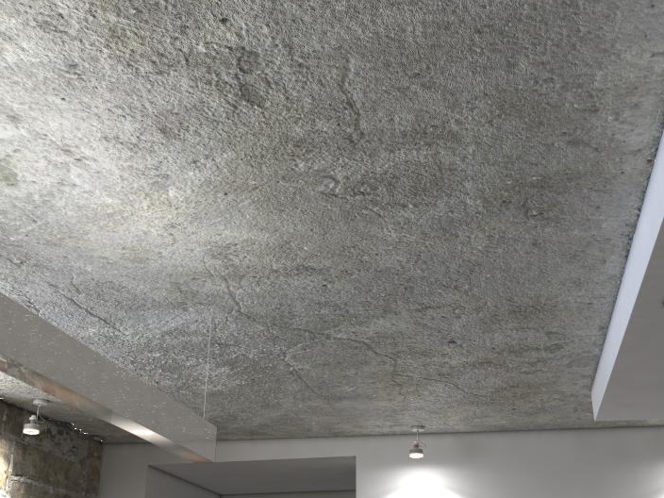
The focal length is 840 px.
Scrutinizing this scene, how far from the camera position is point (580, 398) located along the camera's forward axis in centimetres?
407

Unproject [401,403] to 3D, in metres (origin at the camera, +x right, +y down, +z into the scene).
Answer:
(0.35, 0.77, 4.20)

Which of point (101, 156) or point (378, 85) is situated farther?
point (101, 156)

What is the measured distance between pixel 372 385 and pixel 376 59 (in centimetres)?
249

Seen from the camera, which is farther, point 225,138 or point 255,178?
point 255,178

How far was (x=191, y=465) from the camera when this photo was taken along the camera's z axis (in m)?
5.18

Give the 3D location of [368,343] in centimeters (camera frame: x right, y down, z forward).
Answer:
(14, 37, 330)

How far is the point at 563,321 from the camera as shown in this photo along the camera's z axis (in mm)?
3022

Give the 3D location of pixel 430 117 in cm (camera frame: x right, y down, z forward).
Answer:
(21, -28, 179)

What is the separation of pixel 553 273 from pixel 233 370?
1.61 meters

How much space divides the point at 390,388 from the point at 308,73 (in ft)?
8.23

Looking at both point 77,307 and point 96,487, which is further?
point 96,487

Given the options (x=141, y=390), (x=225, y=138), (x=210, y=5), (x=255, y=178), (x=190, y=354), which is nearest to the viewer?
(x=210, y=5)

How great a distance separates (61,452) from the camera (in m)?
4.71

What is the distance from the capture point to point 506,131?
1838 millimetres

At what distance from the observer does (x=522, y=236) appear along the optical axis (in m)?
2.35

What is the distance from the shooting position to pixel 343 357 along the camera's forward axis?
3477mm

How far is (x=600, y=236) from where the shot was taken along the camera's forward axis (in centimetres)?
234

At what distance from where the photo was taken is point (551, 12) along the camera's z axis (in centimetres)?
147

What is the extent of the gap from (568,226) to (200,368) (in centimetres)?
190

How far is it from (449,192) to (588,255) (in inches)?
23.7

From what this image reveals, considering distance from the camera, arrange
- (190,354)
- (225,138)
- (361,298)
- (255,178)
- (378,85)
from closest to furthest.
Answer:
1. (378,85)
2. (225,138)
3. (255,178)
4. (361,298)
5. (190,354)

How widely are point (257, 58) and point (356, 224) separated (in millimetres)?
778
